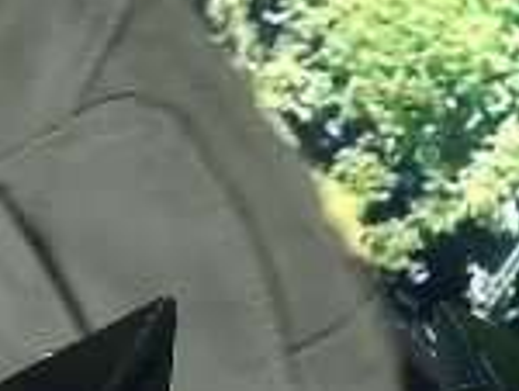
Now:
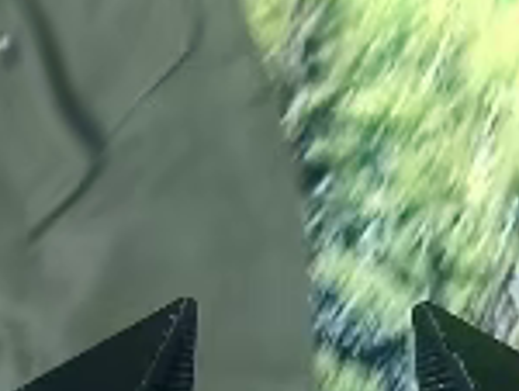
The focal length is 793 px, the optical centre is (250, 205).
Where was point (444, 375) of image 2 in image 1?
on the gripper
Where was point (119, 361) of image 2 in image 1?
on the gripper
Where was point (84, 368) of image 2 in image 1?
on the gripper
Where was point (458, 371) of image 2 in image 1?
on the gripper
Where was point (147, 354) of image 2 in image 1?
on the gripper
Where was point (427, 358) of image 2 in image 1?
on the gripper
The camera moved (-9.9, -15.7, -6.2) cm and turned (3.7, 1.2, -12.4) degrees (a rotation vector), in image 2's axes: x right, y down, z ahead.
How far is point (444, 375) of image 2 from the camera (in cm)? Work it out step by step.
Same point in image 1: it moves with the camera, so can't triangulate
Depth by eye ≈ 14.3 cm
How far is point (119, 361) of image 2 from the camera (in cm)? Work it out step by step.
Same point in image 1: it moves with the camera, so can't triangulate
Depth by eye ≈ 12.7 cm
